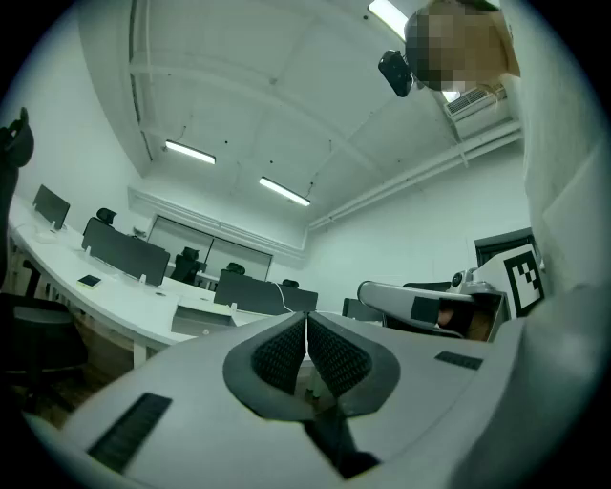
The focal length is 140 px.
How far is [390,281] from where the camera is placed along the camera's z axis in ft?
6.926

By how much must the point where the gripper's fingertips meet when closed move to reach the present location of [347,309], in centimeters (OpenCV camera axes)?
(42.1, 61.9, 122.9)

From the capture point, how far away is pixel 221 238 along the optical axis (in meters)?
3.654

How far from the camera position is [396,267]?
2.102 meters

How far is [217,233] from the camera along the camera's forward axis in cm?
351.3

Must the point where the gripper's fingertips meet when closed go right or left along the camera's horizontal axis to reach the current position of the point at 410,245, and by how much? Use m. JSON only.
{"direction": "right", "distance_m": 1.670}

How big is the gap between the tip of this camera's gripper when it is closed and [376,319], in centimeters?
185.0

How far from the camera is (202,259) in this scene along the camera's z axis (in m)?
3.343

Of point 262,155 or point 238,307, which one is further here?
point 262,155

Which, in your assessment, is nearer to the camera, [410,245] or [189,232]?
[410,245]

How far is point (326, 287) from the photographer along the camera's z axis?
10.808ft

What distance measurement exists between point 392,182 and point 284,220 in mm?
3093

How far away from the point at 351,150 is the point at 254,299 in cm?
259.5

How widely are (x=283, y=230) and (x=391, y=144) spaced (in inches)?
134.70

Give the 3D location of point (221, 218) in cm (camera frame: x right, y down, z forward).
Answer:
(-221.7, -65.3, 347.2)

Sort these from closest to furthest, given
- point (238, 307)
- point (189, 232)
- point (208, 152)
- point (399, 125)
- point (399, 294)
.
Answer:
point (399, 294) < point (238, 307) < point (399, 125) < point (208, 152) < point (189, 232)

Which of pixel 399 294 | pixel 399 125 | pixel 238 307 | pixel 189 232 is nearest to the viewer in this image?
pixel 399 294

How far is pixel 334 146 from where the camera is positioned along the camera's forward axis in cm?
230.0

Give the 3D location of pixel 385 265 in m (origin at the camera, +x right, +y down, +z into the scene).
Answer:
(1.383, 0.383, 2.297)

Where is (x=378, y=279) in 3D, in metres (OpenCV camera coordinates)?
(1.273, 0.634, 2.312)

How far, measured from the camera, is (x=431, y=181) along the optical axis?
1.919m

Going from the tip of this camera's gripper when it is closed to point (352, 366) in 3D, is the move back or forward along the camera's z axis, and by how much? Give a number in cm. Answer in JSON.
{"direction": "back", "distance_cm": 4.3}

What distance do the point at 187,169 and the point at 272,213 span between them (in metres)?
2.801

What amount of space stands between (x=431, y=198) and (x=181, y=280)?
3.768m

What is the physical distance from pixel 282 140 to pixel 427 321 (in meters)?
3.071

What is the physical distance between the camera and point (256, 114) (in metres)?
1.892
